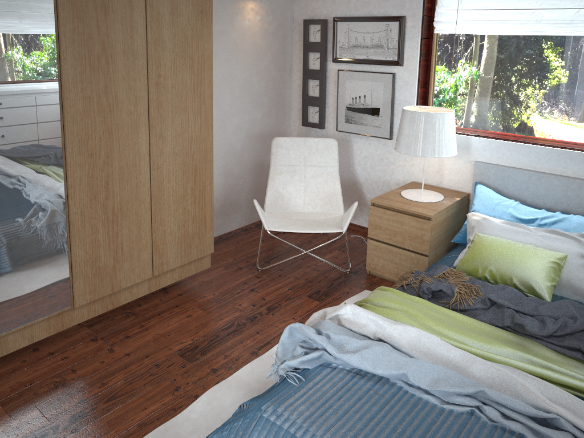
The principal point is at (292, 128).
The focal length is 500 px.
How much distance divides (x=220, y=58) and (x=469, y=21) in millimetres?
1777

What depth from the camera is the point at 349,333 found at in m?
2.00

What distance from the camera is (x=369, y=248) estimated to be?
3.27 m

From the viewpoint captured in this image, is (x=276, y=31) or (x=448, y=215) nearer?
(x=448, y=215)

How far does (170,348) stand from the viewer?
8.09 feet

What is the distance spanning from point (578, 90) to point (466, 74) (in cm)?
70

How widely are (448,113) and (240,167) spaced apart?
1.70 m

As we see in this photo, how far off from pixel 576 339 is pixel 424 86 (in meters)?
2.09

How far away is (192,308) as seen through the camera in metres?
2.84

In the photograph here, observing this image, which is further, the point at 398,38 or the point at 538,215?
the point at 398,38

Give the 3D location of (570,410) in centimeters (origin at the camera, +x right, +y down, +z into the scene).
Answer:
(92, 93, 164)

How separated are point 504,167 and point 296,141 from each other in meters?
1.46

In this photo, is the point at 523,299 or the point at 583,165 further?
the point at 583,165

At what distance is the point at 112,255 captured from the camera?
251 cm

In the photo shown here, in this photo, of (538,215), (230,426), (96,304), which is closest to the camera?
(230,426)

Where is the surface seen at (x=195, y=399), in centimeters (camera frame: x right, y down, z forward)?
(-41, 116, 212)

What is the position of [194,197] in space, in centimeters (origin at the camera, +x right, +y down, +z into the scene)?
(-57, 40, 288)

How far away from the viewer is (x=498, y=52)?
335 cm

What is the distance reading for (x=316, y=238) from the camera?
3.90m

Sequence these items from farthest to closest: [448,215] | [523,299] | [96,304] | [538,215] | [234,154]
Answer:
1. [234,154]
2. [448,215]
3. [538,215]
4. [96,304]
5. [523,299]

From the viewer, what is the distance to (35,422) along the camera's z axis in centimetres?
198

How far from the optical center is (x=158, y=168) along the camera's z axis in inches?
105

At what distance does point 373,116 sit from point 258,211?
1211 millimetres
